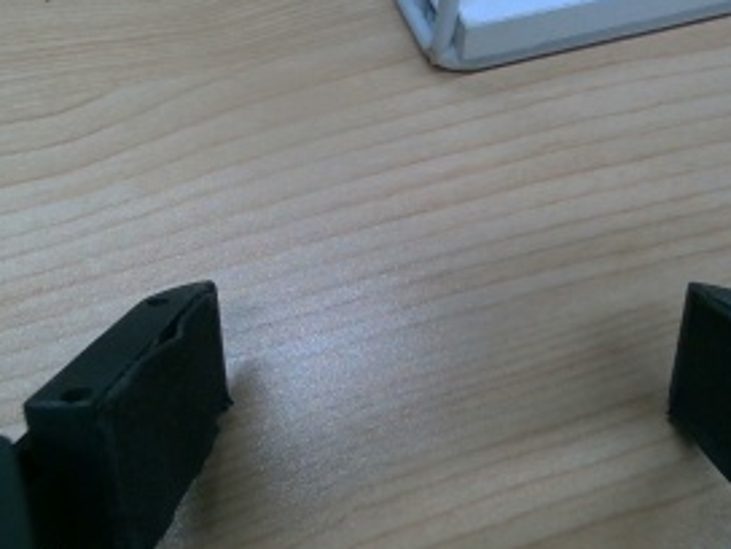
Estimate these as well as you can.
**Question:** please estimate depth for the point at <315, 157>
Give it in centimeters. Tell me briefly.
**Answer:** Looking through the camera, the point at <315, 157> is about 13.0 cm away.

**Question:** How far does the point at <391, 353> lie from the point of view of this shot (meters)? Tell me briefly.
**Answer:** The distance from the camera to the point at <391, 353> is 0.107 m.

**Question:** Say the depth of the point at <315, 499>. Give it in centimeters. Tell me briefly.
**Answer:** The distance between the lens and the point at <315, 499> is 9.5 cm.

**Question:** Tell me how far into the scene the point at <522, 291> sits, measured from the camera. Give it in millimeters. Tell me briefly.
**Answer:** The range from the camera to the point at <522, 291> is 112 mm.

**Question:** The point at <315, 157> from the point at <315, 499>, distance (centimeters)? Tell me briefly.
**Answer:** Between the point at <315, 157> and the point at <315, 499>, the distance is 7.2 cm.

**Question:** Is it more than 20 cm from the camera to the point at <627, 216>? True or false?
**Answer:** False

